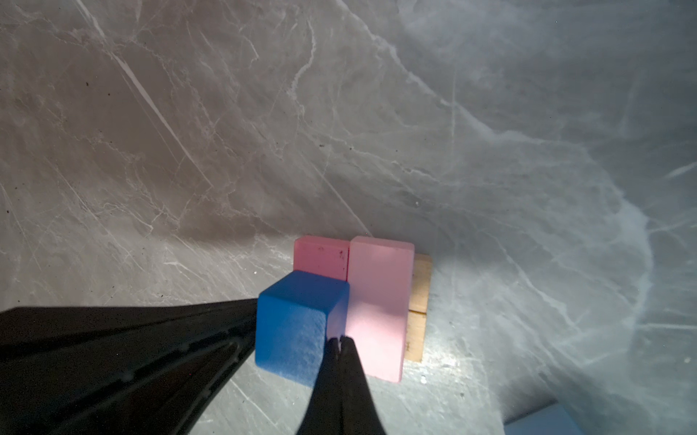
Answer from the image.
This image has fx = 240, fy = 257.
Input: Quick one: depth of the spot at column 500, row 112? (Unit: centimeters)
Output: 12 cm
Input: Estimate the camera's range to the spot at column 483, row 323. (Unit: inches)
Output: 5 in
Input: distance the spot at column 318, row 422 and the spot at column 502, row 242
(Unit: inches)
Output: 4 in
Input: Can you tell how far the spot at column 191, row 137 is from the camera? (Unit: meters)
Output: 0.18 m
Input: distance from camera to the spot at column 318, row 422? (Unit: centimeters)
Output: 6 cm
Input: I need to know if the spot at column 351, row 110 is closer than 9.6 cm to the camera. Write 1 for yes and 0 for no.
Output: 0
